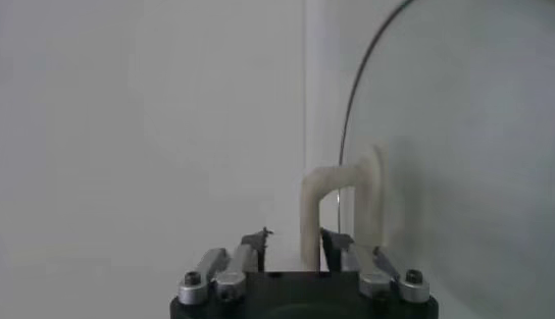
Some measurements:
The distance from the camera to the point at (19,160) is 486 mm.
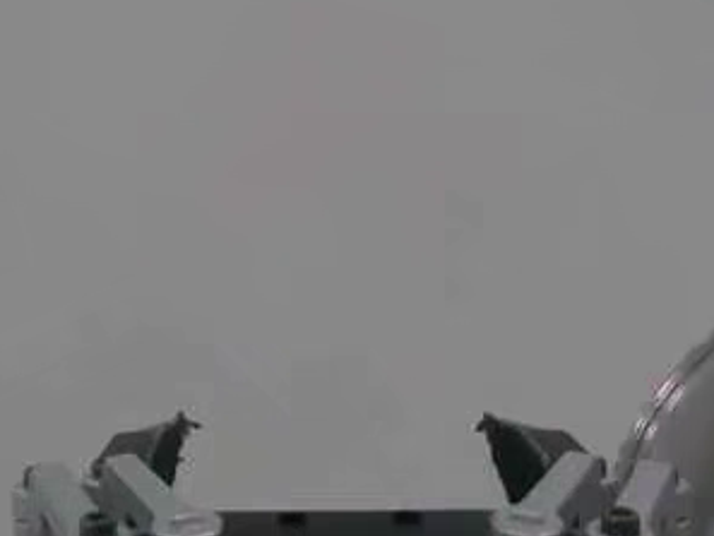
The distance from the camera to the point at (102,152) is 570 mm.
